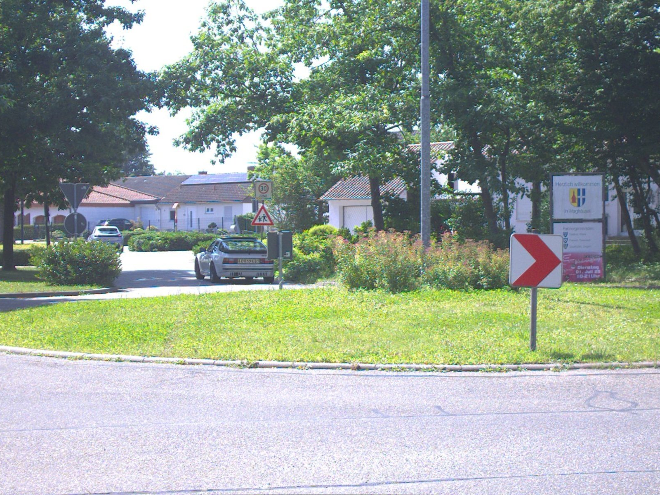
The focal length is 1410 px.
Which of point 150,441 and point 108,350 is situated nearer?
point 150,441

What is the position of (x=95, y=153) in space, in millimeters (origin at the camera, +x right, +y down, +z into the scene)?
(-7357, -2941, 44304)

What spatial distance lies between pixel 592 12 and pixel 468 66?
684 cm

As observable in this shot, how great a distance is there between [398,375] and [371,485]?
15.8 ft

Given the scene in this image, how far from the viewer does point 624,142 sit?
41981mm

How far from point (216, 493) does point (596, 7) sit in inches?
1080

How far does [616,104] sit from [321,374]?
26.6m

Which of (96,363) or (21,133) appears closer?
(96,363)

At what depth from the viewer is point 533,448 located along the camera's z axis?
9143 mm

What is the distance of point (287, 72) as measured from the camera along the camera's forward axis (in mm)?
42106

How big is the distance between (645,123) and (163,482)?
31699mm

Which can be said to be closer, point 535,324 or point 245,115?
point 535,324

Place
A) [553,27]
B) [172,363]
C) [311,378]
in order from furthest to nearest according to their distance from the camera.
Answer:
[553,27] > [172,363] > [311,378]

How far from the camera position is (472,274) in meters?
18.6

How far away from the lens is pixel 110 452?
8957 millimetres

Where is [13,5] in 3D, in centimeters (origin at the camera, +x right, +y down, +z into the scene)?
(-881, -670, 3926)

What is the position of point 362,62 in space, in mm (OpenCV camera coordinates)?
(994, -5567, 42951)

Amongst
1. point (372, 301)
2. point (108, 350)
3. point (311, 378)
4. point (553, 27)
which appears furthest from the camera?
point (553, 27)

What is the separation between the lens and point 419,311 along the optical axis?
55.8ft

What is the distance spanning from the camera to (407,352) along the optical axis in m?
13.7

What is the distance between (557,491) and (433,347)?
6489 millimetres

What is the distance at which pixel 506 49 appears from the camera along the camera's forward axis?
4515cm

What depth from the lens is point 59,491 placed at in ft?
25.2
